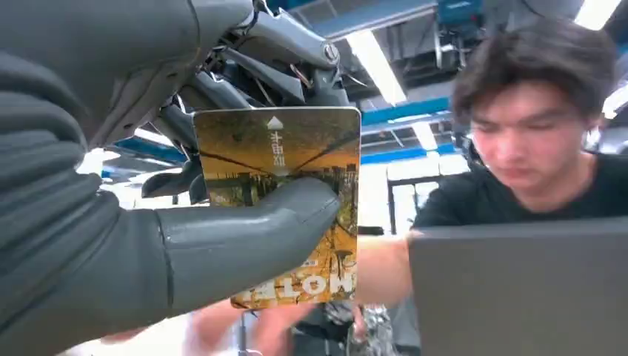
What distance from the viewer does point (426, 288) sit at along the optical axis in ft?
0.756
